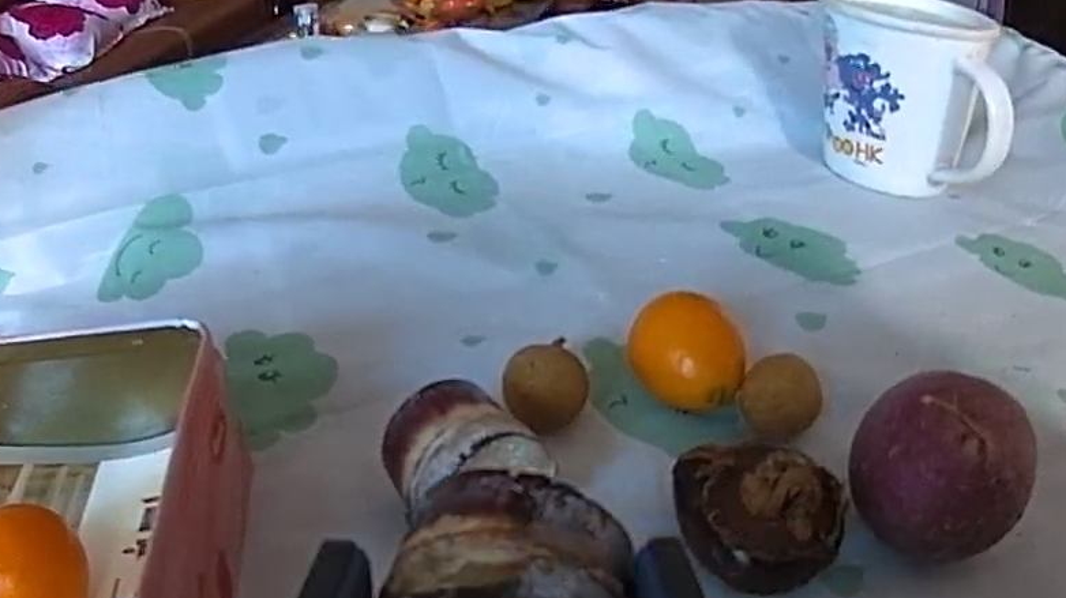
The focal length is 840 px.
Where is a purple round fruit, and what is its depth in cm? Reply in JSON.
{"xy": [945, 455], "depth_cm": 17.4}
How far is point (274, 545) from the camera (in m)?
0.215
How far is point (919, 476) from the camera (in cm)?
17.7
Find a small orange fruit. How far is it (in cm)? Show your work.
Position in the image: (687, 350)
Opposite edges: (643, 307), (732, 396)
Span in pixels = √((732 − 643)² + (396 − 307)²) = 126 px
Real span ≈ 3.8 cm
Depth = focal length × real span ÷ span in pixels = 840 × 3.8 ÷ 126 = 25.3 cm
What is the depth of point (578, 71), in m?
0.432
